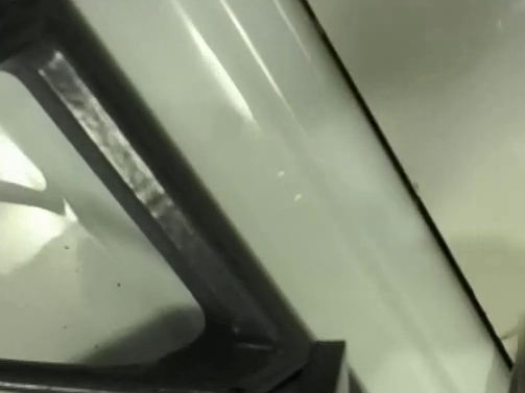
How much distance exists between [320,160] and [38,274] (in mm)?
99

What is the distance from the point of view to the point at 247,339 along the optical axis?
0.21 meters

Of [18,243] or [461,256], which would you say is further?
[18,243]

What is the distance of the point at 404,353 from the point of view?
0.22 meters

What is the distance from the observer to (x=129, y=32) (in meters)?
0.19

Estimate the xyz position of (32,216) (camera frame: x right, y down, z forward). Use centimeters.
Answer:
(-6.4, 0.6, 23.6)

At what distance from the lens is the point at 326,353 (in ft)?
0.48

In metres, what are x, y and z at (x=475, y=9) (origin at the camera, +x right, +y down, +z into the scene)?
(0.050, -0.044, 0.179)

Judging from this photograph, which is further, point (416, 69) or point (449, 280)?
point (449, 280)

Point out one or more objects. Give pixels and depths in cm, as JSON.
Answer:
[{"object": "black burner grate", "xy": [86, 130], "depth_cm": 19.4}]

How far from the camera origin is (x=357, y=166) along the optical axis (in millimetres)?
198

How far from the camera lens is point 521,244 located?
20.3 cm

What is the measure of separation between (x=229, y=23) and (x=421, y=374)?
0.378 feet

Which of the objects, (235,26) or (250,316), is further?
(250,316)

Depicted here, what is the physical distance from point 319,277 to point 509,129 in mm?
66

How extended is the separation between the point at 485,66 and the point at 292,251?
71mm

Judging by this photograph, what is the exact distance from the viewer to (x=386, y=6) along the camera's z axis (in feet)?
0.59

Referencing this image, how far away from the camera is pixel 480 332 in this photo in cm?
21.7
